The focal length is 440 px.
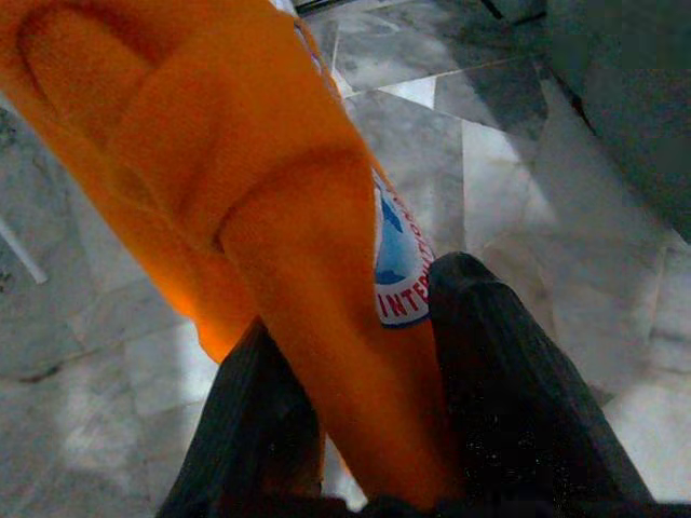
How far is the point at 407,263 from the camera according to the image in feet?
0.26

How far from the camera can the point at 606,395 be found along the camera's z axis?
2.091ft

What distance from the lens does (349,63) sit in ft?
3.43

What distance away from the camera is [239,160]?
0.212 ft

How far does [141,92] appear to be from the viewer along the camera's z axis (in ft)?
0.22

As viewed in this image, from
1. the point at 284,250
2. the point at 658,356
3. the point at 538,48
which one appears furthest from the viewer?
the point at 538,48

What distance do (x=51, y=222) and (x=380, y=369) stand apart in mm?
1113

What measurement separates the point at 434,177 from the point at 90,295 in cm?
71.4

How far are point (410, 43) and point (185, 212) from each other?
1.10 meters

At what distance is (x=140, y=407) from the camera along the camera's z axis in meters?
0.74

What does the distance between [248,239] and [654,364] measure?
0.77 meters

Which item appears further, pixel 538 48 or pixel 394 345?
pixel 538 48

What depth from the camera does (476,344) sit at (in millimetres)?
66

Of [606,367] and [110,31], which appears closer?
[110,31]

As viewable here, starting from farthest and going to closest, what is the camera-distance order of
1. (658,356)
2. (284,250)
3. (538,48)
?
1. (538,48)
2. (658,356)
3. (284,250)

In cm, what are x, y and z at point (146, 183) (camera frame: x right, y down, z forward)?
(-3.1, -1.1, 6.8)

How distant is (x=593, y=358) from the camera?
66.2 cm

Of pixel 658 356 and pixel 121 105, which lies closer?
pixel 121 105

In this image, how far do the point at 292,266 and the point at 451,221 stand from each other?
0.77 m

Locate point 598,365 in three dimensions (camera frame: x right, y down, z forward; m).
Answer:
(0.382, 0.169, 0.657)

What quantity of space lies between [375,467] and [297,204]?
0.138ft

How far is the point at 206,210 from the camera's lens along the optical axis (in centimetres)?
6.5

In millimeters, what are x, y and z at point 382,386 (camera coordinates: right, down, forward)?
(6, 21, 68)
